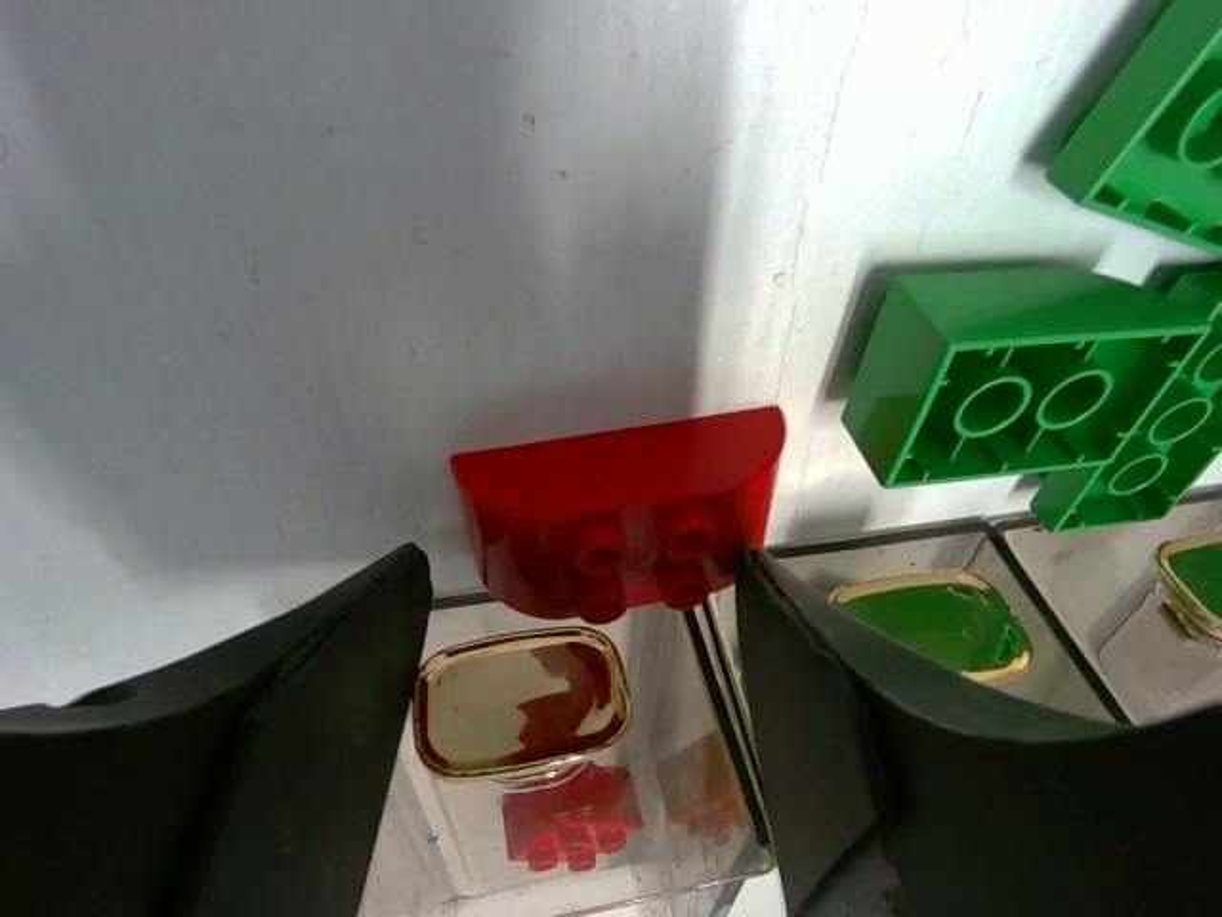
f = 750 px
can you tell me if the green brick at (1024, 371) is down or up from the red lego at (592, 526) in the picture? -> up
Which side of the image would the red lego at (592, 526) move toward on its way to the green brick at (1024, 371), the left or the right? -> right
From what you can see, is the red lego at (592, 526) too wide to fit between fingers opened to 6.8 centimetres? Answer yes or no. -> no
